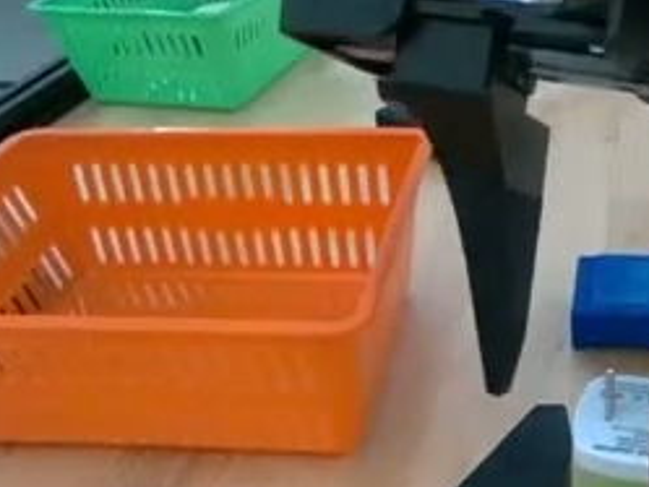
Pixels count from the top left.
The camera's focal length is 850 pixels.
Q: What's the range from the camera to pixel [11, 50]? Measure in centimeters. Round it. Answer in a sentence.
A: Relative to the camera, pixel [11, 50] sits at a depth of 330 centimeters.
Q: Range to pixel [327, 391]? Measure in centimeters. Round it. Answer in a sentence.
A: Pixel [327, 391] appears at a camera distance of 23 centimeters.
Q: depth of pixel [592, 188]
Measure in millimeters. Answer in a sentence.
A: Seen from the camera, pixel [592, 188] lies at a depth of 356 millimeters.
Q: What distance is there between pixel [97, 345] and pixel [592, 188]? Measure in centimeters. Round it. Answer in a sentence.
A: The 3D distance between pixel [97, 345] and pixel [592, 188] comes to 22 centimeters.
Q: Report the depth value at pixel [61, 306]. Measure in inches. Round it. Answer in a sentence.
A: In this image, the depth of pixel [61, 306] is roughly 13 inches.
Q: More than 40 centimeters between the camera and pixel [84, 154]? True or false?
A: False.
